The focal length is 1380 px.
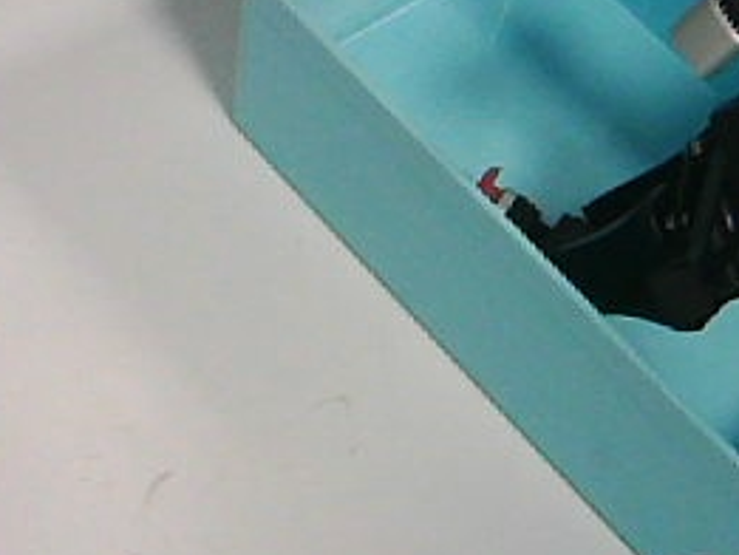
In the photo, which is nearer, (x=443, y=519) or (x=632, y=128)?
(x=443, y=519)

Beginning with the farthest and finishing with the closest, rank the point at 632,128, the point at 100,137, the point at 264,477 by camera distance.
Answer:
1. the point at 632,128
2. the point at 100,137
3. the point at 264,477

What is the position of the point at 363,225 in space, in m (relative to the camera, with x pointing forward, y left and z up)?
(0.587, 0.002, 0.022)

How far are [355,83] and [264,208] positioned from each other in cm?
10.1

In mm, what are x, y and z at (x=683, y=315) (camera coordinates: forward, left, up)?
(532, -120, -15)

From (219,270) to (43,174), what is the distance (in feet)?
0.28

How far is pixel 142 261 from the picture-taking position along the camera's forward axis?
0.58 m

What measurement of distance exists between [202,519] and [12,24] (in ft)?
0.81

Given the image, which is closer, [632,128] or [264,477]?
[264,477]

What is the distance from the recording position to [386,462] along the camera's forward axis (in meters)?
0.56

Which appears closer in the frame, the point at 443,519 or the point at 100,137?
the point at 443,519

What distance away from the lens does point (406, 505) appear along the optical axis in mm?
557

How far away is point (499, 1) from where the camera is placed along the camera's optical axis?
69.1 cm

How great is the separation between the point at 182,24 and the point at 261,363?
0.18m

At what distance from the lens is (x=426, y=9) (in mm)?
677

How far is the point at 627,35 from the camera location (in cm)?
70.4

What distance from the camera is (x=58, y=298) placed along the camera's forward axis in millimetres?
566

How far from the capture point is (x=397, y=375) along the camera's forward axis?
585mm

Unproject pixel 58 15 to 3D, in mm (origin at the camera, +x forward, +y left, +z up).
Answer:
(634, 141, 119)

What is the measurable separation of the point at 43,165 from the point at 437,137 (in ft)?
0.58

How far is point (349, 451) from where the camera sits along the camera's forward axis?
22.17 inches

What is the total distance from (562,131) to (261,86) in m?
0.16

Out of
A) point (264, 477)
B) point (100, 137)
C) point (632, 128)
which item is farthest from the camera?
point (632, 128)
